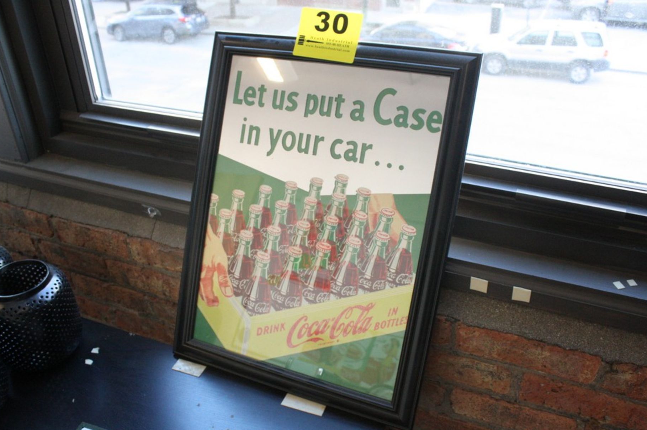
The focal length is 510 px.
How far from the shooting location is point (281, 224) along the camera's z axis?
943mm

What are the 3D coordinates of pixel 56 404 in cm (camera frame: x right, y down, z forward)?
(-51, 36, 98)

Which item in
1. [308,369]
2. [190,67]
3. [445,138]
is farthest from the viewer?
[190,67]

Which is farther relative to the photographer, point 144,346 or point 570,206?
point 144,346

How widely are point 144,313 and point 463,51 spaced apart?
100cm

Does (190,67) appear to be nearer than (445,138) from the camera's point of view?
No

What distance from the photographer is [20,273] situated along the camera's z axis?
1029 millimetres

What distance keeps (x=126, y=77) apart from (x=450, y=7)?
0.79 meters

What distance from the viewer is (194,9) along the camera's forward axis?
1.10m

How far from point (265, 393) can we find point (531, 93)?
2.46ft

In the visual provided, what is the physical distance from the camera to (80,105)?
51.6 inches

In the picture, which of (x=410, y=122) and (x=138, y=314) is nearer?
(x=410, y=122)

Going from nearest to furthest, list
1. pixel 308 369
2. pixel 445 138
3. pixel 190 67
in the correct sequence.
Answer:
pixel 445 138 → pixel 308 369 → pixel 190 67

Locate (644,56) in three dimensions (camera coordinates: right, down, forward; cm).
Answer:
(53, -26, 84)

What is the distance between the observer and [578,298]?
880mm

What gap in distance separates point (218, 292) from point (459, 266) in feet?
1.52

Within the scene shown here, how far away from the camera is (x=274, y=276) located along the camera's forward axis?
3.14 feet

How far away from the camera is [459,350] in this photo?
984 millimetres

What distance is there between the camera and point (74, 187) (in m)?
1.24

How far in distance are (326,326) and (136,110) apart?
0.73 m

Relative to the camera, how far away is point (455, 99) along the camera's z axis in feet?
2.59

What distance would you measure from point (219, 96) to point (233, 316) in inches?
16.6

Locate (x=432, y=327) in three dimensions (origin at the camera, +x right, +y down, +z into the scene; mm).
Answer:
(185, 191, 871)
